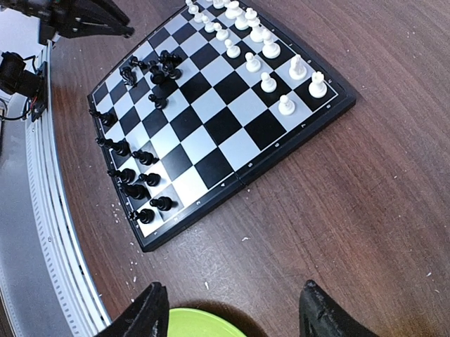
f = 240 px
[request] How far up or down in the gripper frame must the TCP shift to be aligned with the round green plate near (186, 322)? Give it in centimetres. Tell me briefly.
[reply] Shift 16.5 centimetres down.
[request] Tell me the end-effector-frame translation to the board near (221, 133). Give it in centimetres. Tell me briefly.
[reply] Move 1.0 centimetres left, 2.1 centimetres up and 17.4 centimetres forward.
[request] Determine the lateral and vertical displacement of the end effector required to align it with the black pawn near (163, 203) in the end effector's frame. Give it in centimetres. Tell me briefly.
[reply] It's 7.0 centimetres left and 4.6 centimetres down.
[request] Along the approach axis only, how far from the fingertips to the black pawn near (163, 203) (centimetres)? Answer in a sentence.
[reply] The axial distance from the jaws to the black pawn near (163, 203) is 14.4 centimetres.
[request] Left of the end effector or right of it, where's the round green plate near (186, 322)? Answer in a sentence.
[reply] Measured against the claw, the round green plate near (186, 322) lies left.
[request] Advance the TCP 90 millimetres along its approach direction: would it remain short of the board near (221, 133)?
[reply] yep
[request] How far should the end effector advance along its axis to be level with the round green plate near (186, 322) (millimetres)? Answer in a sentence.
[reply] In the pointing direction, the distance still to close between the jaws and the round green plate near (186, 322) is 75 millimetres.
